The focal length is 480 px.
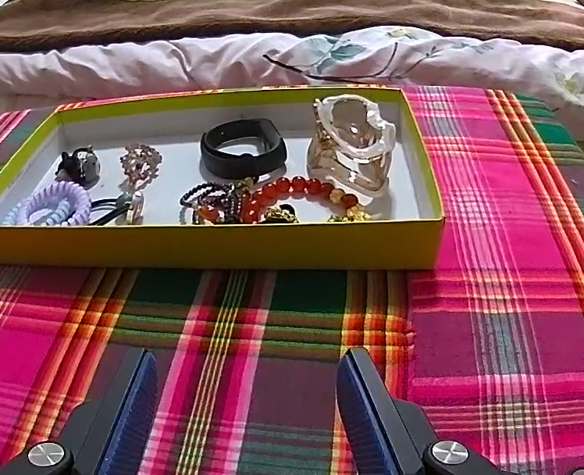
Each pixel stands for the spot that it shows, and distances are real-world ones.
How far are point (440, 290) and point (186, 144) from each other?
0.22 metres

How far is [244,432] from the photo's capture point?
18.6 centimetres

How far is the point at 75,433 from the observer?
7.9 centimetres

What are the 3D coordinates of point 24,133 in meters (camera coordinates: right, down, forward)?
(-0.256, -0.102, 0.405)

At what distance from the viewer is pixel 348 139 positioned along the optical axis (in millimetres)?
307

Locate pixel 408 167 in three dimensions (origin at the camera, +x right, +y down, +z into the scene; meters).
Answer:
(0.079, -0.047, 0.317)

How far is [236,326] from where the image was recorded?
228 millimetres

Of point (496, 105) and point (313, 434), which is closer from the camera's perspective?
point (313, 434)

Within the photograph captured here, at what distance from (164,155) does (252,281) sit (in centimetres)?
14.6

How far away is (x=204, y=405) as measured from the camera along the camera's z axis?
19.6 cm

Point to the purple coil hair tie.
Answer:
(54, 207)

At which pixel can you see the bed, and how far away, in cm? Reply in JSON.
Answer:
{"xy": [325, 13], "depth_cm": 74.4}

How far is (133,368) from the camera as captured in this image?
0.10 m

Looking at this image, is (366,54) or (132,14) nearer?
(366,54)

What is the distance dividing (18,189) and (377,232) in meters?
0.25

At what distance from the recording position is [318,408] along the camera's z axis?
0.637 feet

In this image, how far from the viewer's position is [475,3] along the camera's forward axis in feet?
2.79

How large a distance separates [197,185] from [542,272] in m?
0.22
